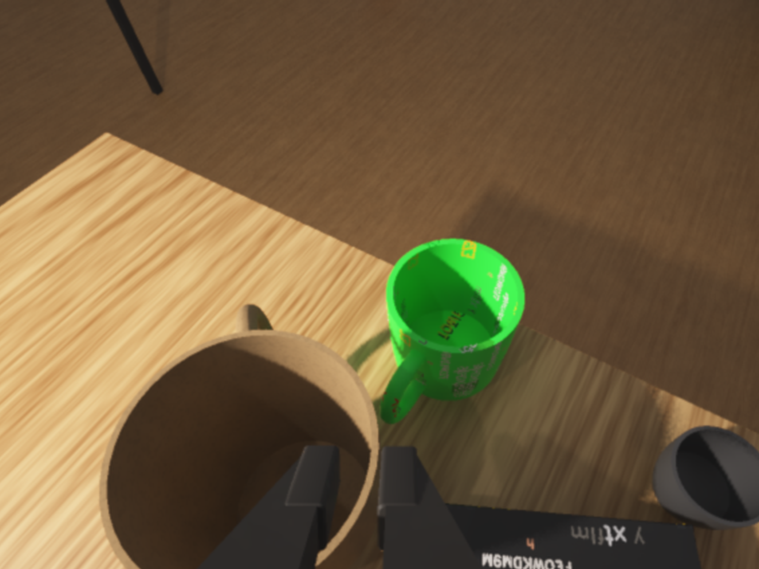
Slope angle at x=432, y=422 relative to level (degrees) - 0 degrees
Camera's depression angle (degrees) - 54 degrees
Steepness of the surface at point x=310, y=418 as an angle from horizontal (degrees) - 83 degrees
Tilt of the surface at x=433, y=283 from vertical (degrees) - 2 degrees
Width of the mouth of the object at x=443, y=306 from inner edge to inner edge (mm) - 70 millimeters
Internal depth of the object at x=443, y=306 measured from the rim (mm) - 70 millimeters
